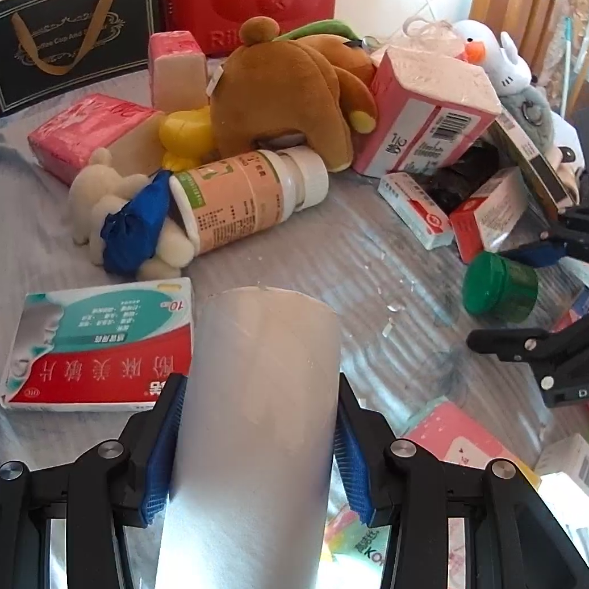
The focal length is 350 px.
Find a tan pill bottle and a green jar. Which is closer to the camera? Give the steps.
Tan pill bottle: pixel (248, 198), depth ≈ 20.0 cm
Green jar: pixel (499, 286), depth ≈ 17.7 cm
Compare the depths: 17.7 < 20.0
Closer: green jar
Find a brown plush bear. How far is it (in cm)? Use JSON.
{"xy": [293, 84], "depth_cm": 19.0}
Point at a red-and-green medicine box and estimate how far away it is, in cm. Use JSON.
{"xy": [100, 346], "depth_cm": 16.3}
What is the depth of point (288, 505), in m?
0.07
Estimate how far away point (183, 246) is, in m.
0.19
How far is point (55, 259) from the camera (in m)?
0.22
